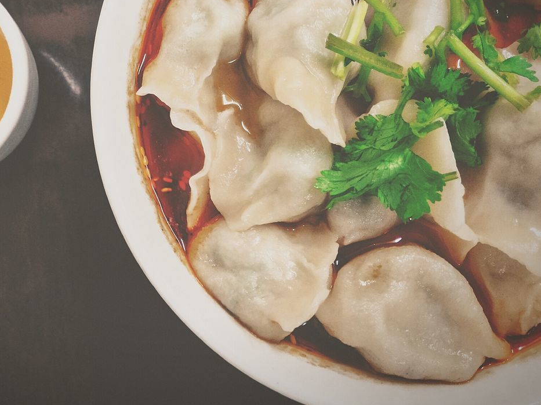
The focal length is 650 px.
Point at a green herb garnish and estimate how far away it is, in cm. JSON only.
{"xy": [389, 162], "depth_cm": 17.8}
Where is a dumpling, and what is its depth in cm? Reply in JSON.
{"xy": [195, 64], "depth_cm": 20.8}
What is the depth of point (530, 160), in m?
0.19
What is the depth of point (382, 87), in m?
0.20
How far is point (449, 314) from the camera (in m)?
0.21
